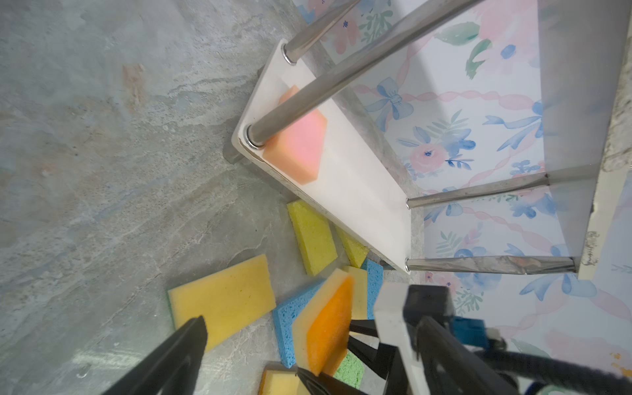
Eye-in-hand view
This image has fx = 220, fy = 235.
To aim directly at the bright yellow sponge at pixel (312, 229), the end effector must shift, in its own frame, down.
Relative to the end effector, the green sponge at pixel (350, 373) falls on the right.
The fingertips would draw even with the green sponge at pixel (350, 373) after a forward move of 15.5 centimetres.
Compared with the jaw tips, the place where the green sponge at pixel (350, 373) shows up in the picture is lower.
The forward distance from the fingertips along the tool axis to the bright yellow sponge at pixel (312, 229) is 25.8 centimetres.
